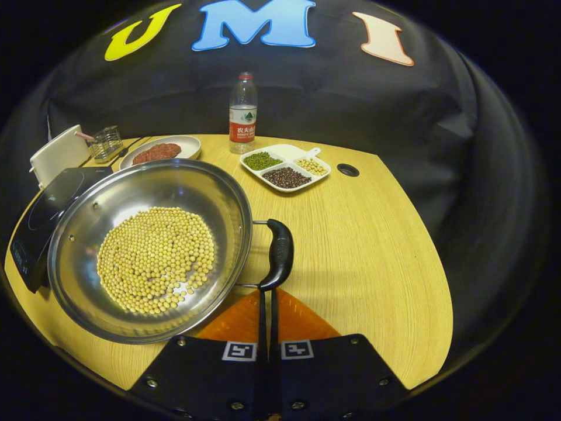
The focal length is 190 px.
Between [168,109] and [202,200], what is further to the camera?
[168,109]

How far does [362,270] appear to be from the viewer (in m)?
0.214

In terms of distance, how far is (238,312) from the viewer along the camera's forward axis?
0.101 meters

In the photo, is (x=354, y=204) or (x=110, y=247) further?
(x=354, y=204)

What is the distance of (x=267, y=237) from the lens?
0.797 ft

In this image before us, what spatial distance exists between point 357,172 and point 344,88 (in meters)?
0.267

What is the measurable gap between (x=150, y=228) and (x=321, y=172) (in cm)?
31.5

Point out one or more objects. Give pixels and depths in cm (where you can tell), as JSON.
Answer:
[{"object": "white toaster", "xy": [59, 155]}, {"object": "water bottle", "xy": [243, 114]}, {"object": "wooden table", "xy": [369, 263], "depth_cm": 22.2}, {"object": "steel pot", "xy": [146, 245], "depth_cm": 18.7}, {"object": "black induction cooktop", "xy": [42, 213]}, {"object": "wire basket", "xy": [106, 143]}]

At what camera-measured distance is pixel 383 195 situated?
1.126 feet

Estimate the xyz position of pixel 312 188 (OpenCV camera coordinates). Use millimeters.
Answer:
(58, -45, 333)

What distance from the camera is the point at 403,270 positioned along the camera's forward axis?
0.707 ft

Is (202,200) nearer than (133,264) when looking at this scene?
No

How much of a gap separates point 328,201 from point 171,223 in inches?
9.69

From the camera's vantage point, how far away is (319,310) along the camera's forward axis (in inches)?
6.74

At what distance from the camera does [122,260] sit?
0.532 ft

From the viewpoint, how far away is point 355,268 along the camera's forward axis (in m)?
0.216

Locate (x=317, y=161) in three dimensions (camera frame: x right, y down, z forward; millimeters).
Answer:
(79, -118, 383)

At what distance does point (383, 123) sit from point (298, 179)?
1.152 feet
